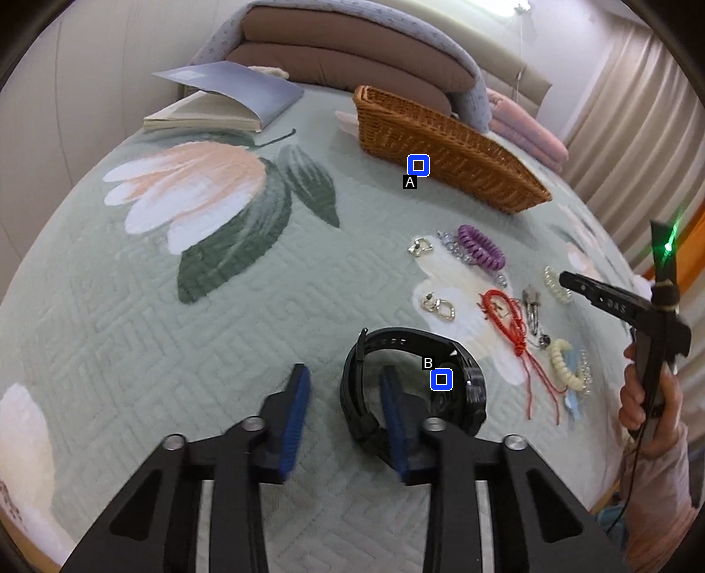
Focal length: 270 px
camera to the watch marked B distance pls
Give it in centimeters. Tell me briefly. About 12.4 centimetres.
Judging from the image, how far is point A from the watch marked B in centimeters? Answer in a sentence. I get 25.8 centimetres.
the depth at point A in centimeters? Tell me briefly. Approximately 28.5 centimetres.
